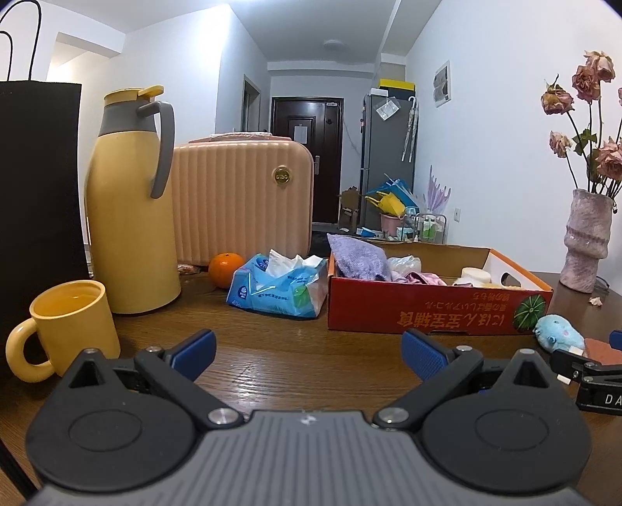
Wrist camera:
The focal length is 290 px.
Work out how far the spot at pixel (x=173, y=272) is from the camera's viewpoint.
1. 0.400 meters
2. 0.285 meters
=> 1
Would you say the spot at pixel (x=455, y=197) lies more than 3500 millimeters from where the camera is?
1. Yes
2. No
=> 2
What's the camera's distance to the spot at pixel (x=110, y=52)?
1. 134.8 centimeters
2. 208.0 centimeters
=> 2
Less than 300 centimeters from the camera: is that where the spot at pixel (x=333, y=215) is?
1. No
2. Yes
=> 1
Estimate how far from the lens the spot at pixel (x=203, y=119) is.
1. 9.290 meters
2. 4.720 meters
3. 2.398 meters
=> 3
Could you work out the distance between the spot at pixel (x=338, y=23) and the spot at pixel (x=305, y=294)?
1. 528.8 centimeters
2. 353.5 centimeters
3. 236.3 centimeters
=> 2
